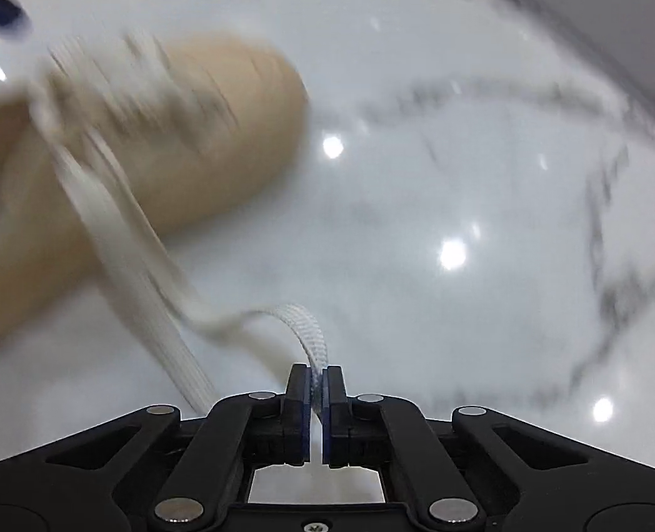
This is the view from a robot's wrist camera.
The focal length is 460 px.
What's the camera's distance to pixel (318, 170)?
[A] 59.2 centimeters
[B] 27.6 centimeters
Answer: B
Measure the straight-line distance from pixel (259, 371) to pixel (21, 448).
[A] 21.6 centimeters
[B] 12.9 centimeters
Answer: B
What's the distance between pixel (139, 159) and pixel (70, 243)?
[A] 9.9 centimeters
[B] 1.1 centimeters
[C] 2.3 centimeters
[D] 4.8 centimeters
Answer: D
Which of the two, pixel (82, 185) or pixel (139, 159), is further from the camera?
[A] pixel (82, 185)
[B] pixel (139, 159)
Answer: B
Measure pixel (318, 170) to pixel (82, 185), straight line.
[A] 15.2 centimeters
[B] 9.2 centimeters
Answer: A
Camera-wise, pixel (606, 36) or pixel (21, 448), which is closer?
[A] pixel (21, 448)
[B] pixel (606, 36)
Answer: A
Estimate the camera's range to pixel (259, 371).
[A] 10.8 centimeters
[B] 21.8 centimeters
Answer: B
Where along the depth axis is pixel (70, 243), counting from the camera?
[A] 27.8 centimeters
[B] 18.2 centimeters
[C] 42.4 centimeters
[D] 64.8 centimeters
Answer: B
